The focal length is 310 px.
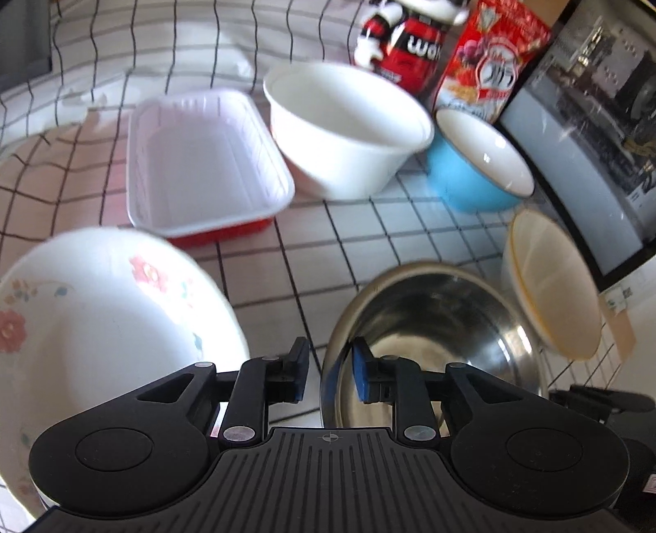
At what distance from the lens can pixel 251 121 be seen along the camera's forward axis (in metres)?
0.250

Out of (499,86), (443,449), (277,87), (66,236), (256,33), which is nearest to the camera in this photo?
(443,449)

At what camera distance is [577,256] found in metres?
0.253

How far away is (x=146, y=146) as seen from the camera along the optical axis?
0.238 meters

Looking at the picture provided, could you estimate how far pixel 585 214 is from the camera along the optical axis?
33.5cm

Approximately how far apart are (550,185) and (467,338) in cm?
37.2

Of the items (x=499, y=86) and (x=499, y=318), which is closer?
(x=499, y=318)

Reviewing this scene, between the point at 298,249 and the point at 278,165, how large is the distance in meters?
0.065

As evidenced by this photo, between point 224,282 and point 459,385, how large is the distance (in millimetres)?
163

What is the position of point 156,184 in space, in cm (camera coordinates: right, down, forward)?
(-14.4, -7.0, 22.2)

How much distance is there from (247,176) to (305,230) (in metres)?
0.074

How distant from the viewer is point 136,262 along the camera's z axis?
0.147m

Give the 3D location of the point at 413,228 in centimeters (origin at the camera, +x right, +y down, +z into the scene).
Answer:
(8.1, -3.8, 28.2)

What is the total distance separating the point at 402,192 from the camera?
0.304 metres

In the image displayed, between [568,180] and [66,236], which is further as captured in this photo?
[568,180]

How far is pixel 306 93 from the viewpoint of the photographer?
0.254 m

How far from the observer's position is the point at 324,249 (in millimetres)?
239
